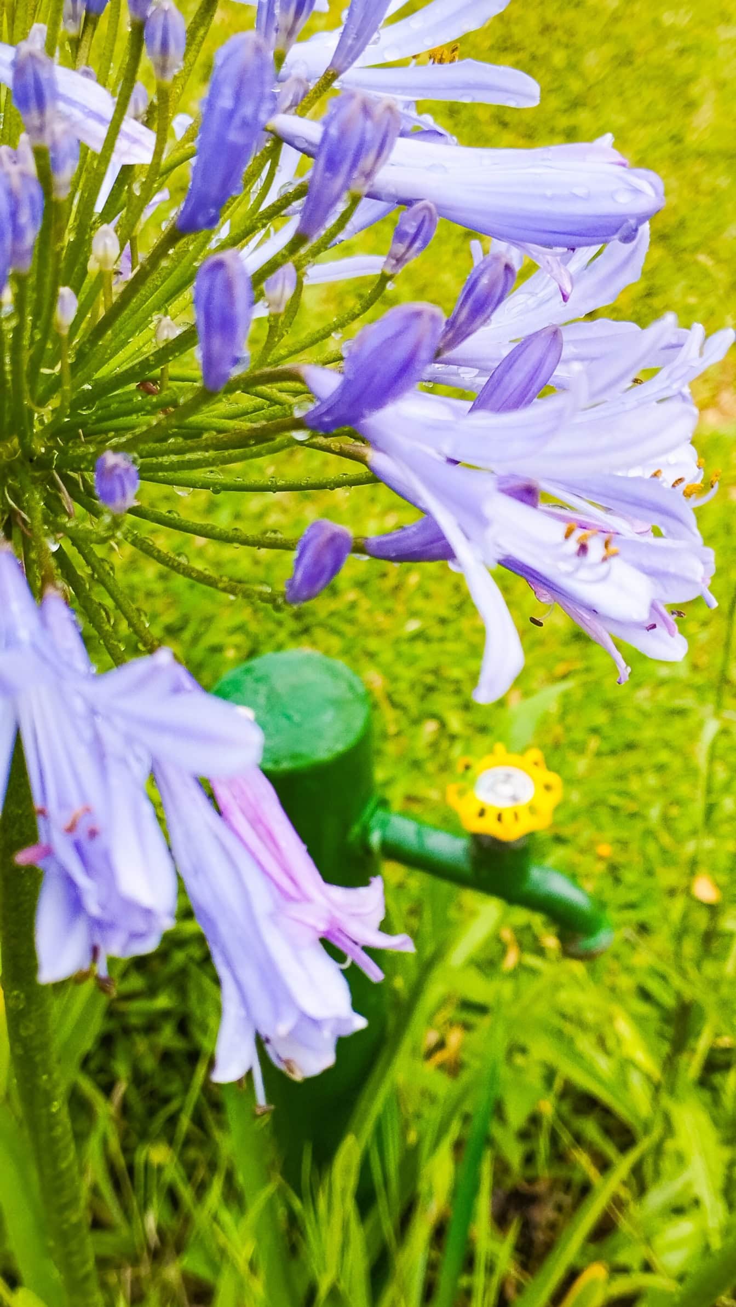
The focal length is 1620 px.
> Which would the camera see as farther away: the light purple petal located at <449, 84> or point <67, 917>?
The light purple petal located at <449, 84>
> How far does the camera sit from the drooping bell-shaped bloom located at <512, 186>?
0.220 meters
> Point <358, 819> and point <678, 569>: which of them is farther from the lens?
Point <358, 819>
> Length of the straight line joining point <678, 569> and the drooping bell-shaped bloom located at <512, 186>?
0.057 meters
